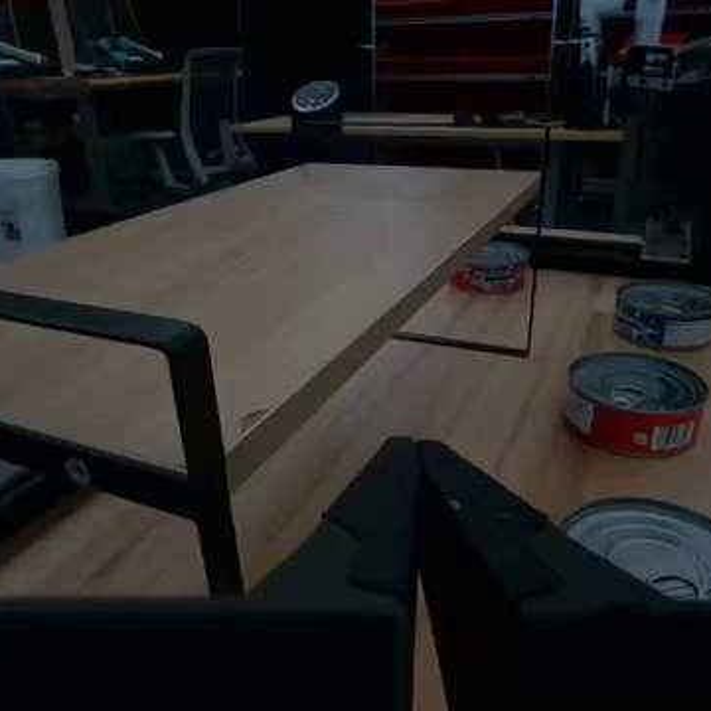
Input: Tell me whether the silver lid at (640, 384) sits left of the fingers.
Output: nope
Input: What's the distance to the silver lid at (640, 384) from the camera position?
Output: approx. 40.8 cm
